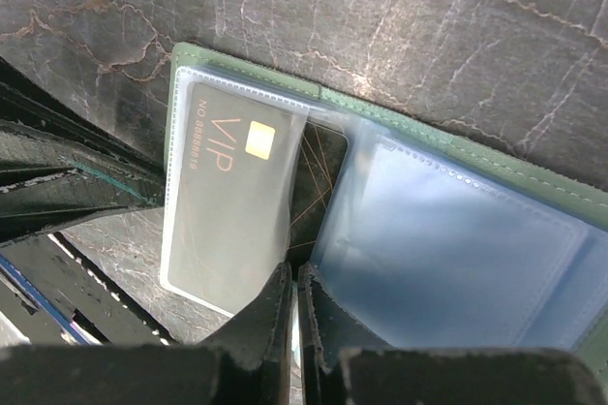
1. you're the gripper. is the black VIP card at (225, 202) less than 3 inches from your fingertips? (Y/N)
Y
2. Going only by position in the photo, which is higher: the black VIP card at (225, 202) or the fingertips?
the black VIP card at (225, 202)
